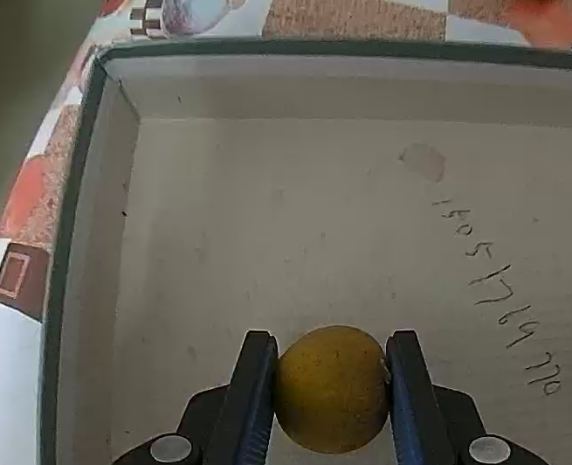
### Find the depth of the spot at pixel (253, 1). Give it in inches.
The spot at pixel (253, 1) sits about 7.1 in away.

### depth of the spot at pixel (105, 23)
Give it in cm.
Around 18.6 cm.

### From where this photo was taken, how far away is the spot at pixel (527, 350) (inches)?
It's 5.4 in away.

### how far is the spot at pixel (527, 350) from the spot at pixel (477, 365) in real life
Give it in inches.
It comes to 0.6 in.

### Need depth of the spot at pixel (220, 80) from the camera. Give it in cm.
About 14.5 cm from the camera.

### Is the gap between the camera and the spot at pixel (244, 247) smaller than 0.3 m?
Yep.

